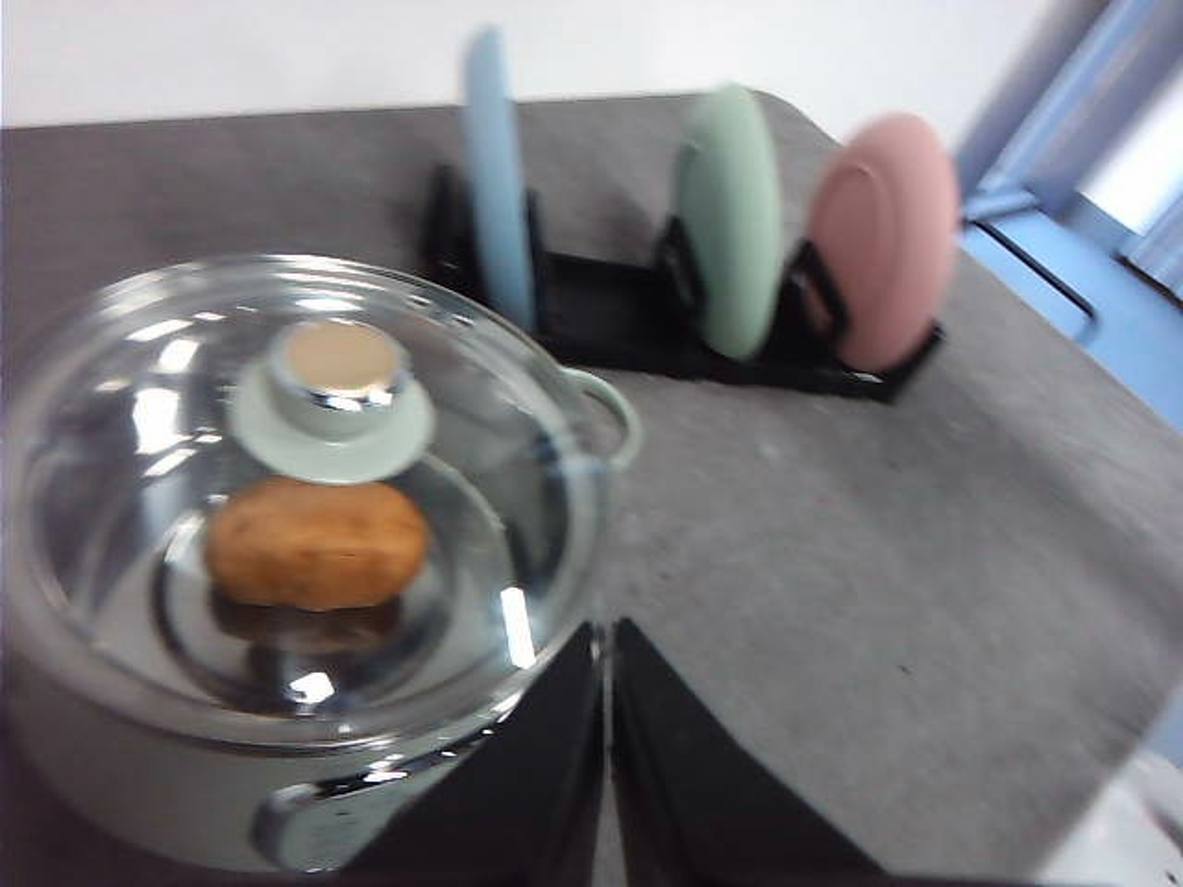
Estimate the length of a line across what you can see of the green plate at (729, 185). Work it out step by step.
Actual size ≈ 19.3 cm
Edges: (720, 90), (738, 359)
Size in pixels = √((738 - 720)² + (359 - 90)²) = 270 px
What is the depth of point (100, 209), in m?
0.587
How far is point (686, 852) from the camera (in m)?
0.072
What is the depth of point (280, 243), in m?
0.622
